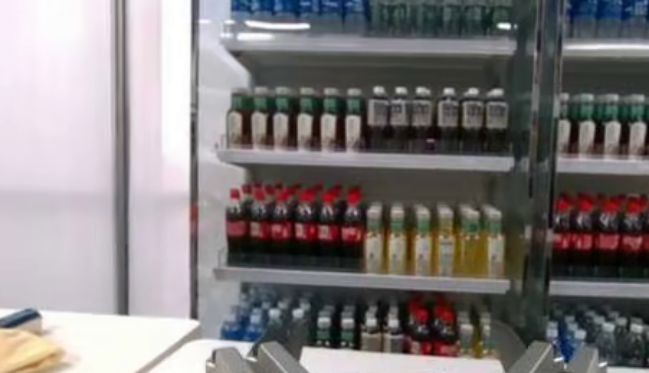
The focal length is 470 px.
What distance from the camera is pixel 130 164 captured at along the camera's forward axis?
7.012 ft

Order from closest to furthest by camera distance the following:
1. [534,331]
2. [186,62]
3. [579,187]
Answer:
[534,331], [579,187], [186,62]

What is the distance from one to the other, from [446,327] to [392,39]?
2.797 feet

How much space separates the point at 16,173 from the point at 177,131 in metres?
0.72

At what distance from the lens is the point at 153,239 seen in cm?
214.9

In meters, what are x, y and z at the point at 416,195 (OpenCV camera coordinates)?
(0.323, 0.031, 1.630)

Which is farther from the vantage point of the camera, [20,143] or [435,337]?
[20,143]

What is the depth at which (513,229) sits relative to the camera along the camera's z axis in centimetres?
131.0

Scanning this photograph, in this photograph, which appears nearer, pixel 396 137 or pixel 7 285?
pixel 396 137

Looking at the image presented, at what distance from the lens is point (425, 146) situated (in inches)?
55.19

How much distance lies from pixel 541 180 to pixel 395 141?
0.43 m

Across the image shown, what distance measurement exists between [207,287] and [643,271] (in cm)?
133.5

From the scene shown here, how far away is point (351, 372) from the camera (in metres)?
0.56

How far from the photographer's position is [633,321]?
4.479ft

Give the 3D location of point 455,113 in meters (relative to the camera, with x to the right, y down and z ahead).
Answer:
(0.389, -0.216, 1.382)

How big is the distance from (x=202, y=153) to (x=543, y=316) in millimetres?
1037

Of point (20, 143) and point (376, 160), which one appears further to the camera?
point (20, 143)

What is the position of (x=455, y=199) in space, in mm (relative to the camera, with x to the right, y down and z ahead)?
(457, 45, 1612)

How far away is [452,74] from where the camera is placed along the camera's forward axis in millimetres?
1563

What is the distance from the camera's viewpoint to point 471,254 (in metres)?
1.35

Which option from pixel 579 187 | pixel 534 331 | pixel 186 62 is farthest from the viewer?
pixel 186 62

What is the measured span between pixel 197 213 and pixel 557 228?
3.366ft

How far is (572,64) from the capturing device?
55.29 inches
